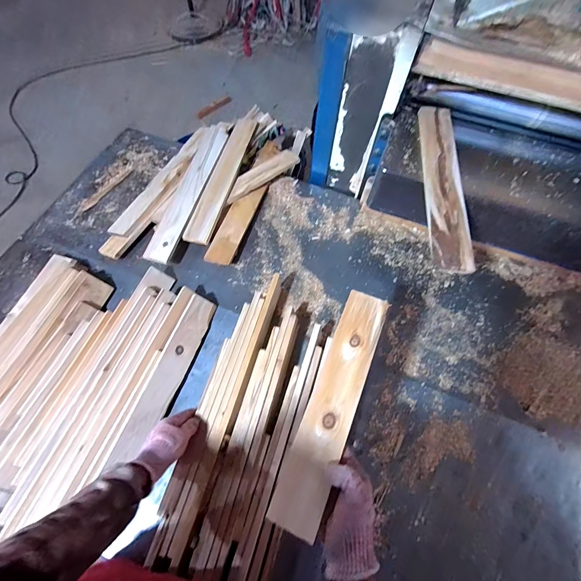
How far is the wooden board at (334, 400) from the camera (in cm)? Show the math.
Edge pixels: (365, 294), (288, 532)
Physical size: about 37.5 cm
Apparent size = sqrt((365 - 288)^2 + (532 - 294)^2) = 250 px
Focal length: about 310 px
Depth = focal length * physical size / apparent size = 310 * 37.5 / 250 = 46.5 cm
